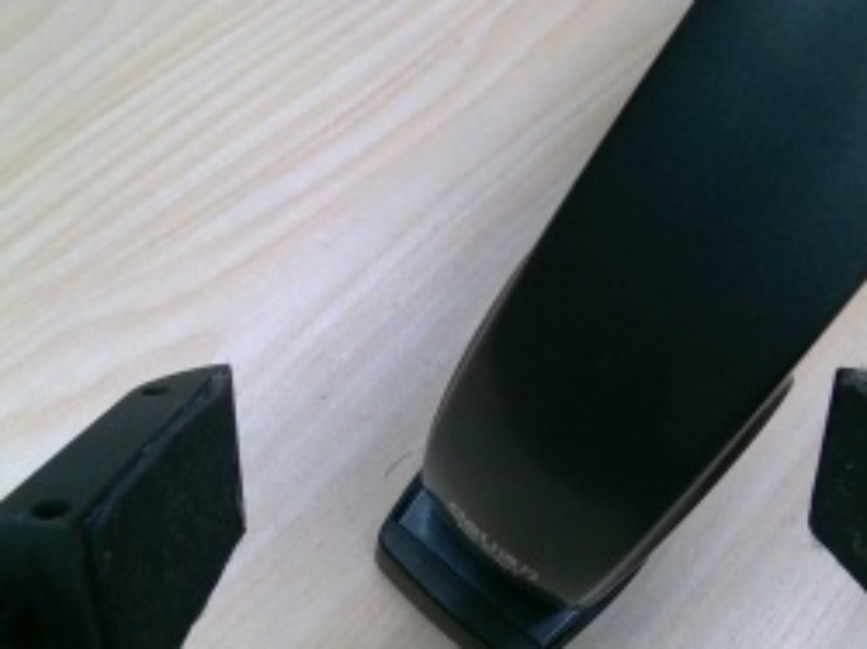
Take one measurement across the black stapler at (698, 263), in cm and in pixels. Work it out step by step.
True span ≈ 3.5 cm
Opposite edges: (582, 175), (806, 345)
Apparent span = √((806 - 582)² + (345 - 175)²) = 281 px
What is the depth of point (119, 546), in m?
0.072
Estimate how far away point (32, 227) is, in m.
0.206
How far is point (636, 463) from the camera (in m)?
0.106
